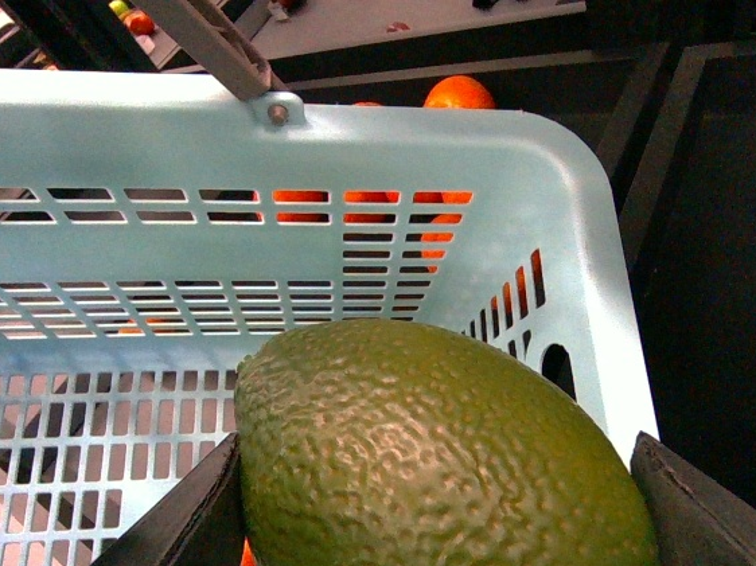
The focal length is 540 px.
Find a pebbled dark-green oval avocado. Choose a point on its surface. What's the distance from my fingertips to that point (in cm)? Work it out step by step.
Where the fingertips would meet: at (428, 449), depth ≈ 10.0 cm
Pebbled dark-green oval avocado: at (440, 486), depth ≈ 7.0 cm
Ahead = object depth − fingertip depth = 7.0 − 10.0 = -3.0 cm
Right of the fingertips ≈ -0.1 cm
Down from the fingertips ≈ -0.2 cm
Straight-line distance = √(ahead² + right² + down²) = √((-3.0)² + (-0.1)² + (-0.2)²) = 3.0 cm
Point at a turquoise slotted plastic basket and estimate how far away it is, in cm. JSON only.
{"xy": [361, 149], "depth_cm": 18.7}
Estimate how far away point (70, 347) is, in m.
0.324
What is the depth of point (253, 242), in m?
0.236
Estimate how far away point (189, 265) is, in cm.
24.8
